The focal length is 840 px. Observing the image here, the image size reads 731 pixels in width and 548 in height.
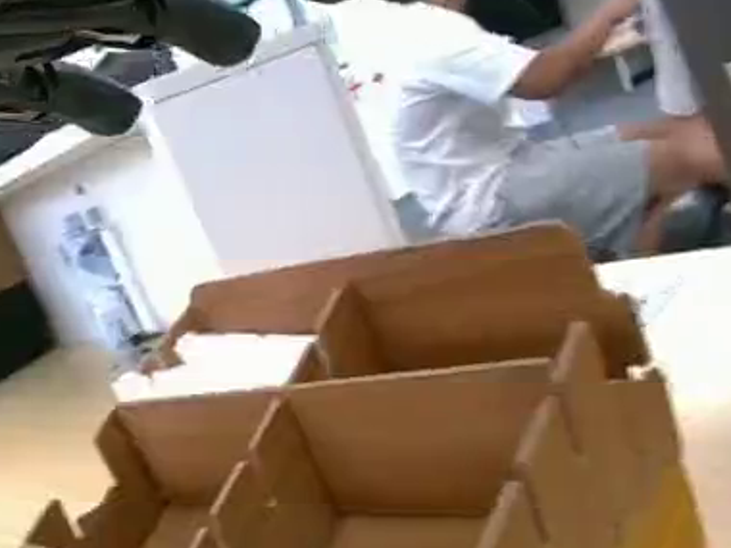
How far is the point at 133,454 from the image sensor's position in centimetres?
36.2

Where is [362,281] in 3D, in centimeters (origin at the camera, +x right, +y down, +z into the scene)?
(-0.2, 0.3, 32.0)

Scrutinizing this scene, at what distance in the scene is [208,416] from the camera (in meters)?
0.323

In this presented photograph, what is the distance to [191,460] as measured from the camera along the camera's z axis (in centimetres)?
34.5

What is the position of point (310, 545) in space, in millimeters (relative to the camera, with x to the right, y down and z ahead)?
(-20, 99, 300)

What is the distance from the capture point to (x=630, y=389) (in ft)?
0.829

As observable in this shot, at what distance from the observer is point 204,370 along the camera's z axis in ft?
1.177

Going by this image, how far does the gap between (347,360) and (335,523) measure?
2.42 inches

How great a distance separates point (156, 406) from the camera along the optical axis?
1.115 feet

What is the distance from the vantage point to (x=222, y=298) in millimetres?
374

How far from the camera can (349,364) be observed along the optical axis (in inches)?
12.53

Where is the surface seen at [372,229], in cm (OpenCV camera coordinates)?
(0.3, -3.7, 71.9)

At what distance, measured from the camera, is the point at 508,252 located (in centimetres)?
27.5
